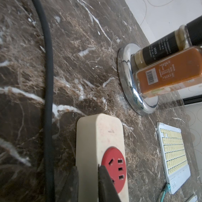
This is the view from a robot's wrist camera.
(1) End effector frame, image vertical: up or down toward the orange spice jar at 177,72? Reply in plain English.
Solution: In my own camera frame, to point at the orange spice jar at 177,72 I have to go up.
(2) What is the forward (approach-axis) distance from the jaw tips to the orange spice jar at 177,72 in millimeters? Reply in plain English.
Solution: In the pointing direction, the distance still to close between the jaws and the orange spice jar at 177,72 is 107 mm.
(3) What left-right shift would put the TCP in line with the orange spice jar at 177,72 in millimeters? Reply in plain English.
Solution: I need to move sideways to line up with the orange spice jar at 177,72, and the move is 127 mm to the right.
